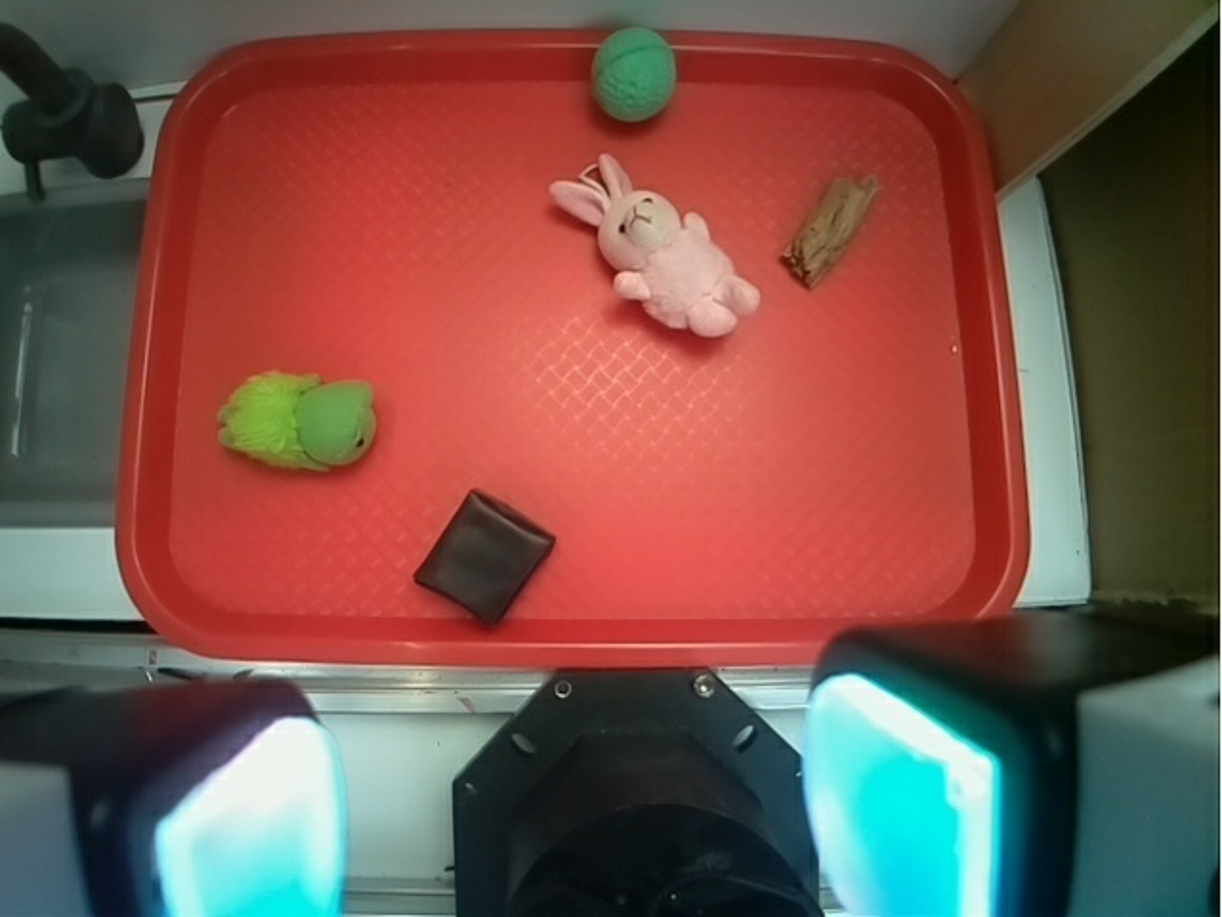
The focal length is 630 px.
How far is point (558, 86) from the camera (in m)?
0.311
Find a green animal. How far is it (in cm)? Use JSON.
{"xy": [300, 423], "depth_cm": 26.9}
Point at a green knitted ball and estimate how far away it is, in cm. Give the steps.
Pixel: (631, 71)
Edges: (592, 74), (676, 74)
Span in the image = 676 - 592 = 84 px
Physical span ≈ 4.0 cm
Depth = focal length × physical span / span in the image = 630 × 4.0 / 84 = 30.0 cm
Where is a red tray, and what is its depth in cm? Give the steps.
Pixel: (839, 497)
Edges: (132, 349), (1011, 349)
Span in the image = 1011 - 132 = 879 px
Physical span ≈ 41.3 cm
Depth = focal length × physical span / span in the image = 630 × 41.3 / 879 = 29.6 cm
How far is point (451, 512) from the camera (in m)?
0.292
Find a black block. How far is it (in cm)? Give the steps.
Pixel: (484, 554)
Edges: (456, 602), (516, 512)
Span in the image = √((516 - 456)² + (602 - 512)²) = 108 px
Physical span ≈ 4.6 cm
Depth = focal length × physical span / span in the image = 630 × 4.6 / 108 = 26.8 cm
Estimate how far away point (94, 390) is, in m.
0.307
